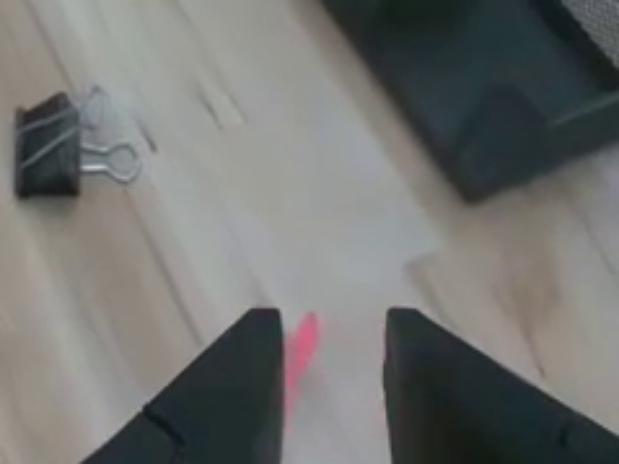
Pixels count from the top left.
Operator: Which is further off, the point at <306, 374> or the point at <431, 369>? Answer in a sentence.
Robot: The point at <306, 374>, it's more distant.
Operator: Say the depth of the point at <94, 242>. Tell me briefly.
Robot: Close to 10.4 inches.
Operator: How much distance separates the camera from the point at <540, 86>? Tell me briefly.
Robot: Roughly 13.9 inches.
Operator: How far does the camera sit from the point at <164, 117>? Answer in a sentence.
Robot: Its depth is about 11.6 inches.
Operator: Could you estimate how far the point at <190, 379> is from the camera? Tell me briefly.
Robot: Roughly 3.2 inches.
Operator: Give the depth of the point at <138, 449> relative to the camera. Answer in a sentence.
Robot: I'd say 2.7 inches.
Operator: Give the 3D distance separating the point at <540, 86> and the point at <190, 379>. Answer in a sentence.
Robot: I get 11.8 inches.
